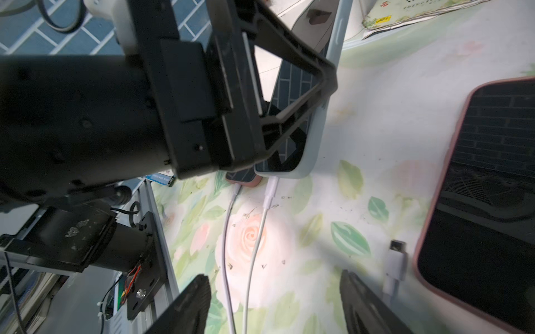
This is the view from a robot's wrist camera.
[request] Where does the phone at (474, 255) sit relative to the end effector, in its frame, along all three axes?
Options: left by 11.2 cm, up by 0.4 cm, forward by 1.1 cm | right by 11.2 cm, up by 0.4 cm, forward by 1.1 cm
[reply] right by 11.2 cm, up by 0.4 cm, forward by 1.1 cm
